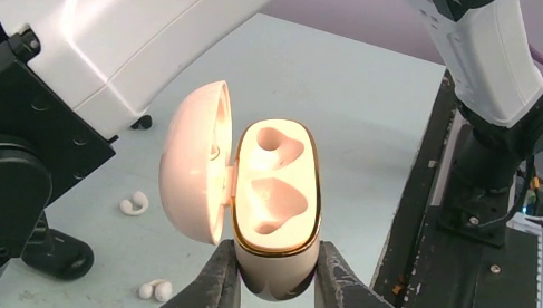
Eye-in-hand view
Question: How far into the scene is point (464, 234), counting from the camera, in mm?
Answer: Looks like 482 mm.

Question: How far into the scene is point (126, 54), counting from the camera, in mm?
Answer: Looks like 185 mm.

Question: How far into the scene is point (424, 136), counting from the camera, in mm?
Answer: Looks like 623 mm.

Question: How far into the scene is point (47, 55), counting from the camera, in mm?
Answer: Looks like 172 mm.

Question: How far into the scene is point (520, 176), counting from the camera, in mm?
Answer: Looks like 564 mm.

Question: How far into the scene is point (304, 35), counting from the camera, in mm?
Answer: Looks like 797 mm.

